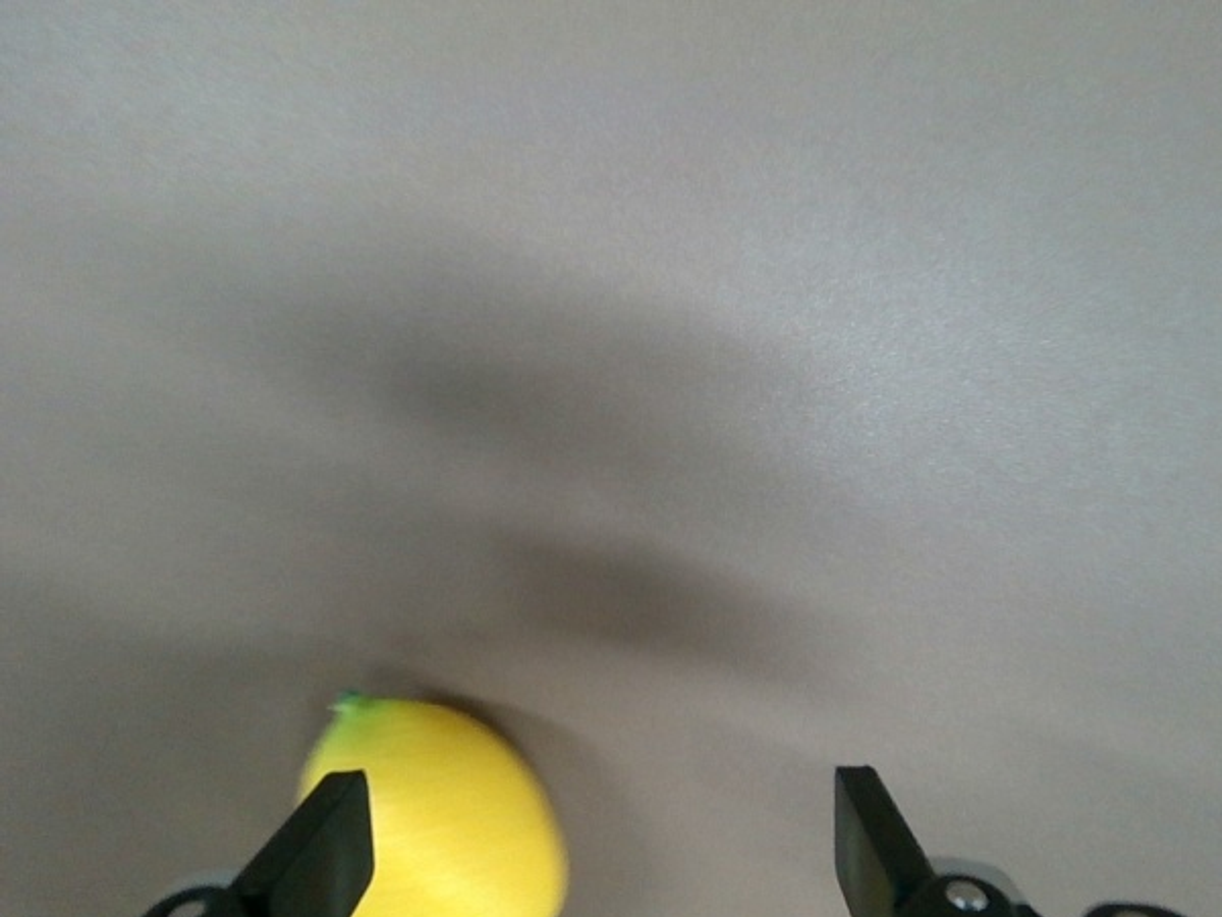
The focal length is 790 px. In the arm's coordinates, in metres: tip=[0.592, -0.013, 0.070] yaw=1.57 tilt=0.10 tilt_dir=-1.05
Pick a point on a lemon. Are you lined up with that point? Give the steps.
Lemon: at (463, 897)
Where the gripper would land: (638, 657)
Error right in the picture ~ -0.040 m
Error up in the picture ~ -0.045 m
Picture right, in the arm's axes = (cos(yaw), sin(yaw)) = (cos(1.57), sin(1.57)) = (0.001, 1.000)
Picture up, in the arm's axes = (-sin(yaw), cos(yaw)) = (-1.000, 0.001)
Move = error right * picture right + error up * picture up = -0.040 * (0.001, 1.000) + (-0.045) * (-1.000, 0.001) = (0.045, -0.040) m
Goal = tip + move = (0.592, -0.013) + (0.045, -0.040) = (0.637, -0.053) m
Distance to move = sqrt(0.045**2 + (-0.040)**2) = 0.060 m
Lined up (within 0.02 m)? 0.060 >= 0.02, so no
